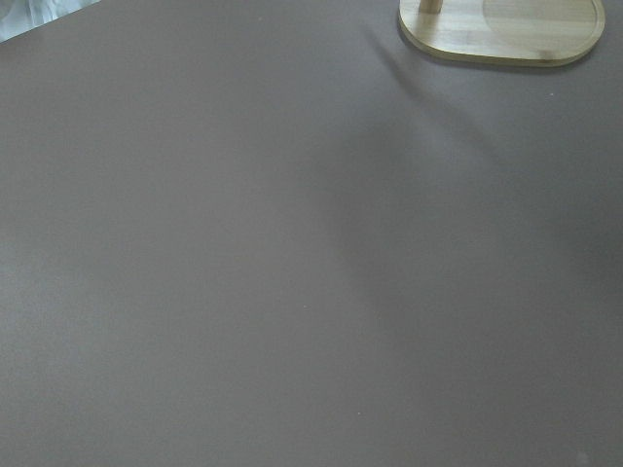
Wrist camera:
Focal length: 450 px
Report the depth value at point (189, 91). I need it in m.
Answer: About 0.487 meters.
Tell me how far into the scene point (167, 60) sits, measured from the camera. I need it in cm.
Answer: About 50.4 centimeters.
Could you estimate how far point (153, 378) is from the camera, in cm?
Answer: About 38.1 centimeters.
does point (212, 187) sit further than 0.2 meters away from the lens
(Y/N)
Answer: Y.
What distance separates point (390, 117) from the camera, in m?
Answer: About 0.460 meters.
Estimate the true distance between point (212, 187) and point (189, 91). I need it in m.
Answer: About 0.121 meters.
